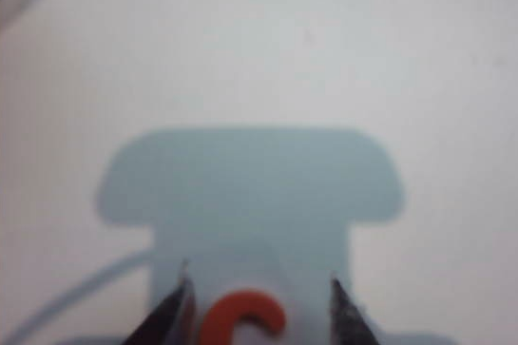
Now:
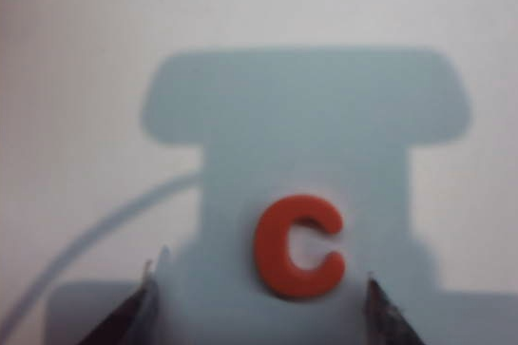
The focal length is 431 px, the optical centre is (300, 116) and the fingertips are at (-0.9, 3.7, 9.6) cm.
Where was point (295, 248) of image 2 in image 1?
out of view
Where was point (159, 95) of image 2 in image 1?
[114, 177]
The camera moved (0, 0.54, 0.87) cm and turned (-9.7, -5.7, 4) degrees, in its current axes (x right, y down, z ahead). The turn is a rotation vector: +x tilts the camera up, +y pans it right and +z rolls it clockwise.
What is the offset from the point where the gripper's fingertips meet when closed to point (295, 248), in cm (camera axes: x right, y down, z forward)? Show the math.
Match in image 1: out of view, so can't triangulate
Depth by eye ≈ 11.1 cm
Right of the camera = (x − centre x) × depth / focal length = (295 − 300) × 11.1 / 431 = -0.1 cm
Down from the camera = (y − centre y) × depth / focal length = (248 − 116) × 11.1 / 431 = 3.4 cm
Offset = (right, down, depth) − fingertips = (-0.1, 3.4, 11.1) − (-0.9, 3.7, 9.6) = (0.8, -0.3, 1.5) cm
Would closing now pinch that exact spot? maybe
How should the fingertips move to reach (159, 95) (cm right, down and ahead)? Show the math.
Match in image 1: (114, 177)
Lens distortion: small
With the camera's turn undone = (114, 177) rotated by (9.7, 5.7, -4) degrees = (167, 114)
Shift in y = 114 − 95 = 19 px
Pixels from centre = 114 − 116 = -2 px
Depth = (focal length × move down − pixels from centre × move ahead) / shift = (431 × 0.54 − (-2) × 0.87) / 19 = (232.74 − (-1.74)) / 19 = 234.48 / 19 = 12.3 cm
Right of the camera = (x − centre x) × depth / focal length = (159 − 300) × 12.3 / 431 = -4.0 cm
Down from the camera = (y − centre y) × depth / focal length = (95 − 116) × 12.3 / 431 = -0.6 cm
Offset = (right, down, depth) − fingertips = (-4.0, -0.6, 12.3) − (-0.9, 3.7, 9.6) = (-3.1, -4.3, 2.7) cm
Would closing now pinch that exact spot? no
